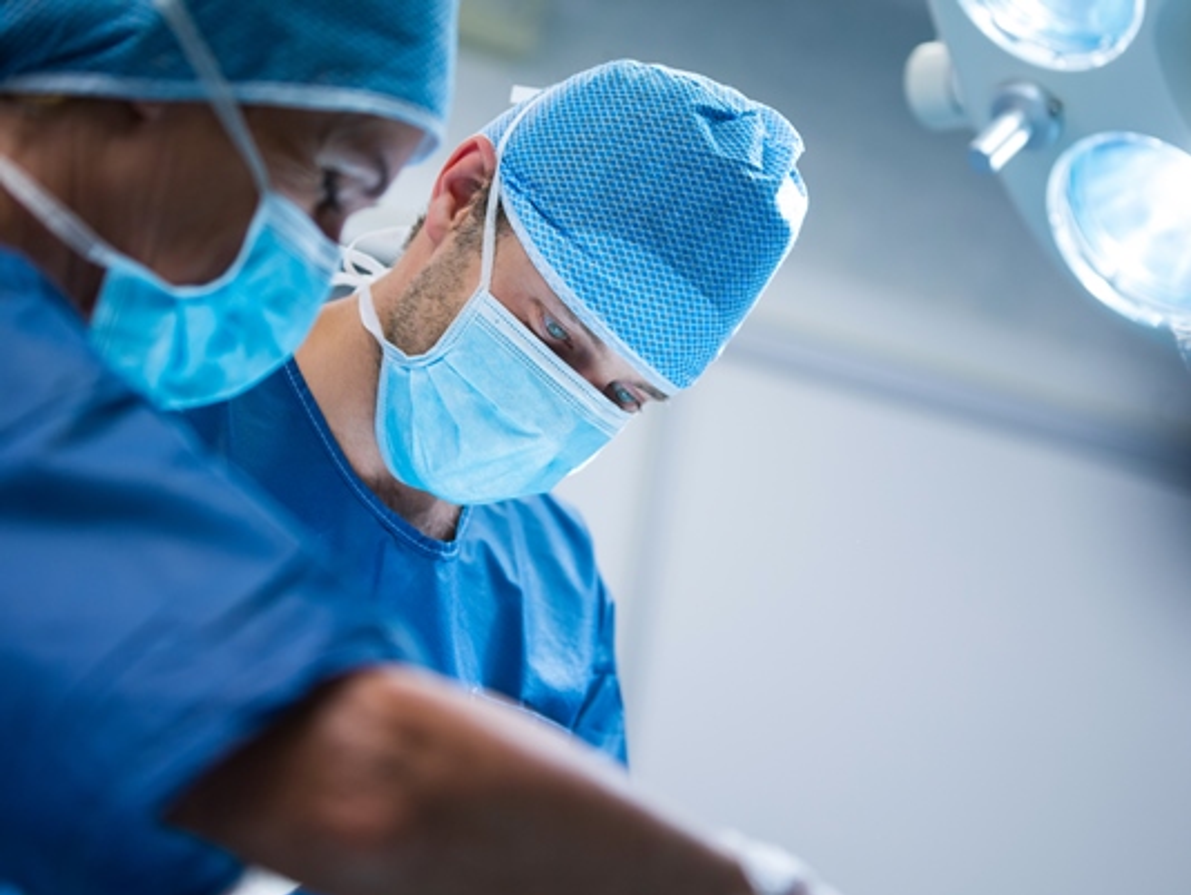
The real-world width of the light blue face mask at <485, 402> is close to 6.4 in.
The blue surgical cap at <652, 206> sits 42.3 in from the camera.
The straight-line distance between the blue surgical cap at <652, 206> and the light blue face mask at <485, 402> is 5.1 in.
